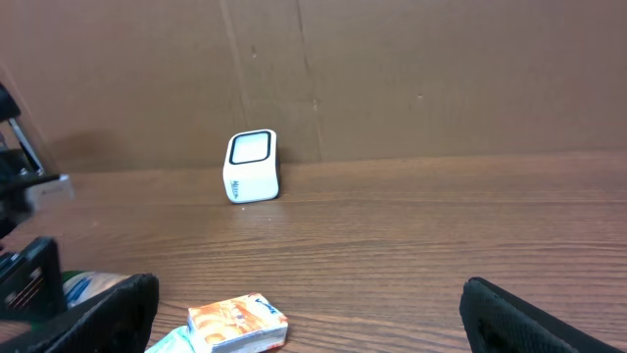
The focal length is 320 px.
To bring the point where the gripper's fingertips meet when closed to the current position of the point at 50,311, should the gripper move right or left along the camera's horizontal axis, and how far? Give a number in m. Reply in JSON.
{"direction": "left", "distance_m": 0.221}

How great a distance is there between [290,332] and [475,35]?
497 mm

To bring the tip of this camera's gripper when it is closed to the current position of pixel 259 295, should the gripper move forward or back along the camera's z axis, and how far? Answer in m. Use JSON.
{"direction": "forward", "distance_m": 0.212}

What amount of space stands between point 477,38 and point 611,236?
0.324 metres

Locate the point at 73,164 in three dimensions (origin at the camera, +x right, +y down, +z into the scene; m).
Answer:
(-0.639, -0.029, 0.850)

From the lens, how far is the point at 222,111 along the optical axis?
0.660m

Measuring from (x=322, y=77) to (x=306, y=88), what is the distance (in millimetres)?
38

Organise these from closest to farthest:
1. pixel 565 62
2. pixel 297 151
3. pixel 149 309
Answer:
1. pixel 149 309
2. pixel 565 62
3. pixel 297 151

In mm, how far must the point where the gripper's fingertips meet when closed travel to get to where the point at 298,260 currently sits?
301

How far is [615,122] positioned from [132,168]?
98.1cm

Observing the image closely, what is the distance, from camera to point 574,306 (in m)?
0.276

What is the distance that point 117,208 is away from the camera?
0.598m

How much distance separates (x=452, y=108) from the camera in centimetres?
54.5

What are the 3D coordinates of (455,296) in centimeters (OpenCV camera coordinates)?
(13.9, 11.7, 30.4)

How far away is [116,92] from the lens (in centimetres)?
71.0

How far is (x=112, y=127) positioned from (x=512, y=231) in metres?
0.835

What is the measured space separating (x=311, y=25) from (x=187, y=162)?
1.376 feet

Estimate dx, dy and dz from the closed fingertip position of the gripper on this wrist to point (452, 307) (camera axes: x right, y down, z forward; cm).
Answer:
(13.2, 8.8, 19.8)

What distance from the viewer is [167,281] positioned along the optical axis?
387 mm

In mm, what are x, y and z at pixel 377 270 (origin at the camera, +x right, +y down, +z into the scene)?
(74, 105, 352)

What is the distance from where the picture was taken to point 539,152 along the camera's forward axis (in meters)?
0.542

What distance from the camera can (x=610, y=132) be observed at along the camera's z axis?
1.657 feet

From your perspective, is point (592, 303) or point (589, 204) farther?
point (589, 204)

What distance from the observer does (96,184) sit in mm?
732

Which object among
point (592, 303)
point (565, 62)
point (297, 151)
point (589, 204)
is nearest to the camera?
point (592, 303)

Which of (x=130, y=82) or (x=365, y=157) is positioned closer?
(x=365, y=157)

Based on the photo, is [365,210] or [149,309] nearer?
[149,309]
